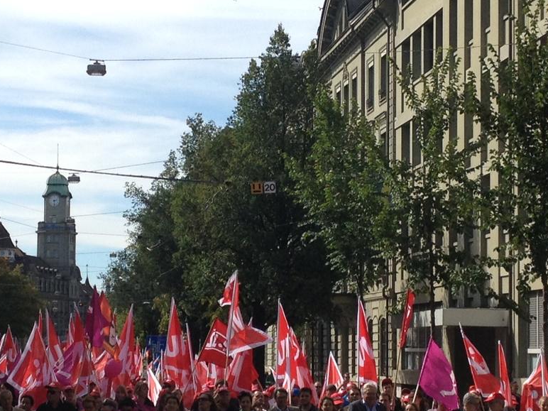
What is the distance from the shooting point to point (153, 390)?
25.0 metres

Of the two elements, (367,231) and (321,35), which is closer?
(367,231)

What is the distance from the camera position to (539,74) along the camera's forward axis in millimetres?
24045

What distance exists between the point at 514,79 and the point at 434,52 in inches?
856

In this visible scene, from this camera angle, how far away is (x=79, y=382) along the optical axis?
22402 millimetres

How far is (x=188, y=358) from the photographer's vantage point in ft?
80.7

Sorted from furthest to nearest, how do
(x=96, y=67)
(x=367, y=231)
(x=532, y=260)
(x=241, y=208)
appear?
(x=241, y=208) → (x=96, y=67) → (x=367, y=231) → (x=532, y=260)

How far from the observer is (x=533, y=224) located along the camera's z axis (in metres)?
24.1

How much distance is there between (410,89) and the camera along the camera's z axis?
30.2 meters

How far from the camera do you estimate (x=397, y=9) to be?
50974 millimetres

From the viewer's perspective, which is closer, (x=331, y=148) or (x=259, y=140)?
(x=331, y=148)

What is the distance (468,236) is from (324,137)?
8100 millimetres

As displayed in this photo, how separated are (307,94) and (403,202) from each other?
23.3 metres

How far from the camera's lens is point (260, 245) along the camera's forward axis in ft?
178

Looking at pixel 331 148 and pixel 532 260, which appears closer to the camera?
pixel 532 260

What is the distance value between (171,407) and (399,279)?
34.8 metres

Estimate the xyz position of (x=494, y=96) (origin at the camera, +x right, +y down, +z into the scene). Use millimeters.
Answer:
(4045, -1994, 24626)

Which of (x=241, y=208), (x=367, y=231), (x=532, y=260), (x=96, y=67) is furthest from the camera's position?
(x=241, y=208)

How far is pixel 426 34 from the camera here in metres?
46.9

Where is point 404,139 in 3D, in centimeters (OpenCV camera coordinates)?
(495, -250, 5052)

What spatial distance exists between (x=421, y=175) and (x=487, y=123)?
634cm

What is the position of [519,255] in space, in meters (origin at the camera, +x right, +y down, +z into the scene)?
(4.53, 0.92, 24.63)

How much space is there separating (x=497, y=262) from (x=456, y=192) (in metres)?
2.08
